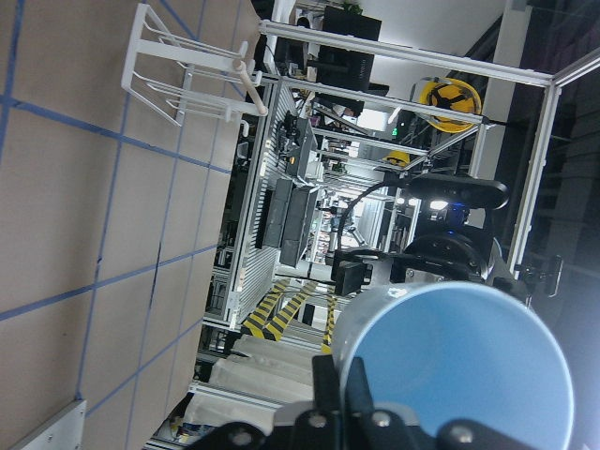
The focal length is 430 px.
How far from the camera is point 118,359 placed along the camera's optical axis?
0.844 m

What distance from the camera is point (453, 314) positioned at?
0.200 metres

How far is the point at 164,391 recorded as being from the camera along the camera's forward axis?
117.6cm

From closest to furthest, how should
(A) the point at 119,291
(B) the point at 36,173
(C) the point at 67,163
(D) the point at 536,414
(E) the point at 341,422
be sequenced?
(E) the point at 341,422 < (D) the point at 536,414 < (B) the point at 36,173 < (C) the point at 67,163 < (A) the point at 119,291

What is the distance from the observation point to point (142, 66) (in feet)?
2.298

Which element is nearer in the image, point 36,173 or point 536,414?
point 536,414

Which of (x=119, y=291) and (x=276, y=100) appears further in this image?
(x=276, y=100)

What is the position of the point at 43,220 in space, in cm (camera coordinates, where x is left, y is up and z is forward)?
(32.2, 0.8, 54.0)

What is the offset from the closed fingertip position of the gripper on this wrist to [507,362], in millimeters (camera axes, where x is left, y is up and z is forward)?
(-75, 0, 25)

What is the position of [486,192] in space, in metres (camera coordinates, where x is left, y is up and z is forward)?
(-0.164, 0.031, 0.388)

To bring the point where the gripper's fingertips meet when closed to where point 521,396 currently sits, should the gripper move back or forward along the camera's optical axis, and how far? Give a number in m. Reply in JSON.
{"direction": "forward", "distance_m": 0.020}

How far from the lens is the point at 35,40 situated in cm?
46.3

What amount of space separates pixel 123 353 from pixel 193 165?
445 millimetres

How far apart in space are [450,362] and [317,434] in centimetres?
12.1

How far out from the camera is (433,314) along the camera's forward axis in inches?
8.14

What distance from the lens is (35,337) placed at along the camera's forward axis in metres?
0.573

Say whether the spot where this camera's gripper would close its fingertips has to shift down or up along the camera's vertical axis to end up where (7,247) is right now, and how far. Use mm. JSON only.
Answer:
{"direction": "up", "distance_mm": 34}

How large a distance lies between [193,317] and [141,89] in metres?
0.784

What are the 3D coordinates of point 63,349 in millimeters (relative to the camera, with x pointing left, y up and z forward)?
(356, -182, 645)

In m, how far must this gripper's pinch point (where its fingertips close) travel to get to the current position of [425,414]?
0.073

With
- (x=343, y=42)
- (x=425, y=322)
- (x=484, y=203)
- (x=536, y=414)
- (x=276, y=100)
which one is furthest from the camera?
(x=276, y=100)

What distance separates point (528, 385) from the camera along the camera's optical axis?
0.583 feet

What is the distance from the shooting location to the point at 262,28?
1310mm

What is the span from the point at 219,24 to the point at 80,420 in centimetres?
85.8

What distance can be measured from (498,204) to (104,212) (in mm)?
563

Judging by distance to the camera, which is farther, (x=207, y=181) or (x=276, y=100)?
(x=276, y=100)

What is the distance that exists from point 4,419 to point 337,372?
58.7 cm
